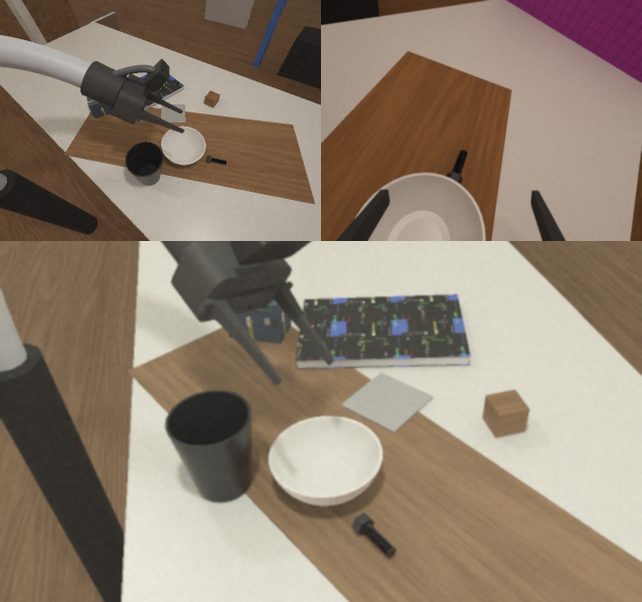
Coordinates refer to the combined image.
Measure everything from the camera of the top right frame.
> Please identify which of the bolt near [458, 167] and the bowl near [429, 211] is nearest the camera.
The bowl.
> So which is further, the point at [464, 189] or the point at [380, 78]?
The point at [380, 78].
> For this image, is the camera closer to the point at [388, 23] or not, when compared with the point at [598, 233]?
No.
